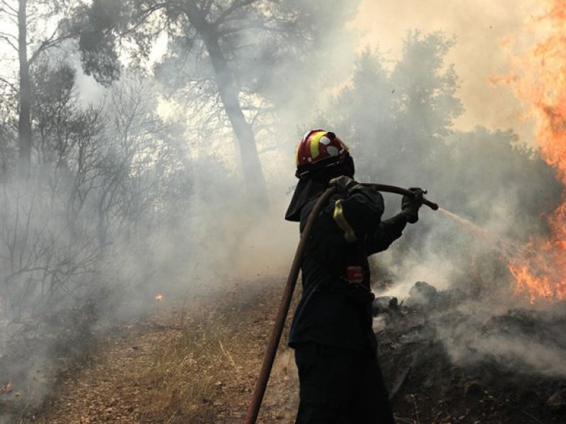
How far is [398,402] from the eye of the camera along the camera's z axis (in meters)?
4.75

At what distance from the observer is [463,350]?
16.2ft

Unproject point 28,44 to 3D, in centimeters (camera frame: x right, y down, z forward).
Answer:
(-577, -381, 1126)

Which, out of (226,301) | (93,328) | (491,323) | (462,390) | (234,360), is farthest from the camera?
(226,301)

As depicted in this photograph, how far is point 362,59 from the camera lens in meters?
13.6

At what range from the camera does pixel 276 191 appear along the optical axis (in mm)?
23265

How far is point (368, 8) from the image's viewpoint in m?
16.4

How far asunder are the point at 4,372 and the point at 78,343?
4.84 ft

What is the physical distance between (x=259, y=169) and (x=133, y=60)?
5.70 metres

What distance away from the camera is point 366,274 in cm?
319

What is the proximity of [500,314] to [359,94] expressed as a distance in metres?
8.78

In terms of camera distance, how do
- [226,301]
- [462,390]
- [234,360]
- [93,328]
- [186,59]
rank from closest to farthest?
[462,390] < [234,360] < [93,328] < [226,301] < [186,59]

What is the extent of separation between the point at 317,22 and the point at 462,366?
43.7 feet

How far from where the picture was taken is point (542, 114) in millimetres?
7225

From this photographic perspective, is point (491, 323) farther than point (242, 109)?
No

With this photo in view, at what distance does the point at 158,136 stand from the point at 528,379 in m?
13.0

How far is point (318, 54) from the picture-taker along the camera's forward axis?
16231mm

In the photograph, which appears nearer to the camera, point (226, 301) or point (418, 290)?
point (418, 290)

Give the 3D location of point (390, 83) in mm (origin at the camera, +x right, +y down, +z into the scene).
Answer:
(2795, -3374, 13172)

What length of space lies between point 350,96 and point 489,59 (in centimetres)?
375

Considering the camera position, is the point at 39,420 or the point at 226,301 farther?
the point at 226,301

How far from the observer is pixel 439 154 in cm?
1226

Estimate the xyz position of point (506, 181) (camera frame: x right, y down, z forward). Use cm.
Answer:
(507, -70, 1149)
